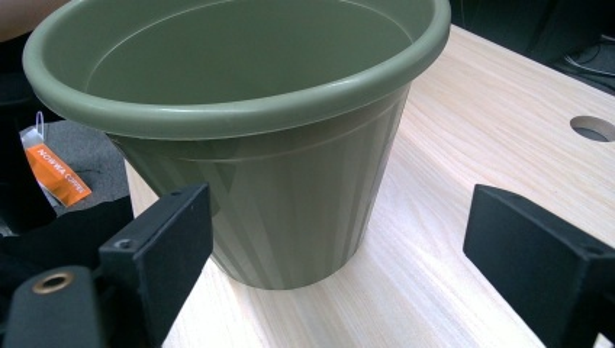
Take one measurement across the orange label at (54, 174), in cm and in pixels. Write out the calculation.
Real span ~ 25.5 cm
Edge pixels: (29, 149), (79, 199)
Apparent span = sqrt((79 - 29)**2 + (199 - 149)**2) = 71 px
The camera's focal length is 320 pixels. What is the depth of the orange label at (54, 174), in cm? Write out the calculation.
Depth = focal length * real span / apparent span = 320 * 25.5 / 71 = 114.9 cm
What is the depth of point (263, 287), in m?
0.266
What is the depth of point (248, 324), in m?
0.250
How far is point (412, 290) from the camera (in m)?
0.260
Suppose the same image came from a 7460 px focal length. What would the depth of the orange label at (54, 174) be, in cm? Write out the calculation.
Depth = focal length * real span / apparent span = 7460 * 25.5 / 71 = 2679.3 cm
